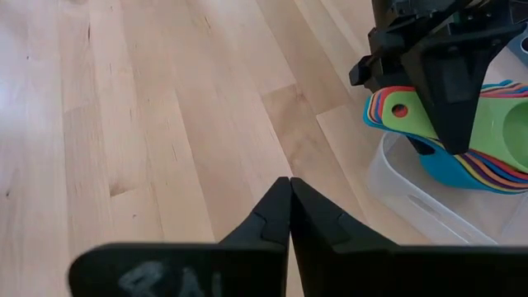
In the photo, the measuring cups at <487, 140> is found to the right of the gripper.
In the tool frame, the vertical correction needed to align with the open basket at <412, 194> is 7.5 centimetres down.
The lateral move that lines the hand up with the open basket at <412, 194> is 13.1 centimetres right.
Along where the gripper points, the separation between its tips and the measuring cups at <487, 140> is 7.3 centimetres.
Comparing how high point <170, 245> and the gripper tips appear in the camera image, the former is lower.
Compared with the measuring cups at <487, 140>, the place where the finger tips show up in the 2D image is lower.
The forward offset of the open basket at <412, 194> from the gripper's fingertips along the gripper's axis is 12.8 centimetres.
